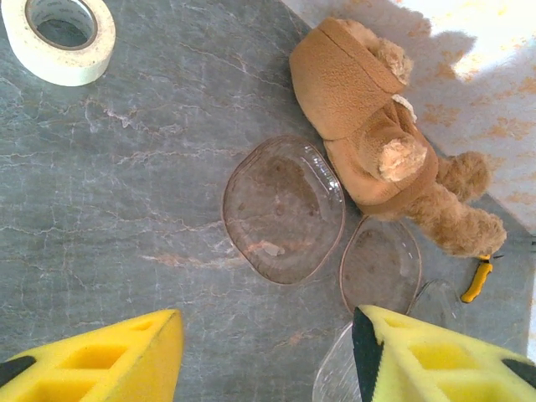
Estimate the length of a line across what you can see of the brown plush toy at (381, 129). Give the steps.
Physical size ≈ 30.0 cm
Opposite edges: (308, 33), (477, 256)
Apparent size = √((477 − 308)² + (256 − 33)²) = 280 px
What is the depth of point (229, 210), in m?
0.323
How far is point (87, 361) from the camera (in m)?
0.072
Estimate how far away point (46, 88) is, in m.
0.248
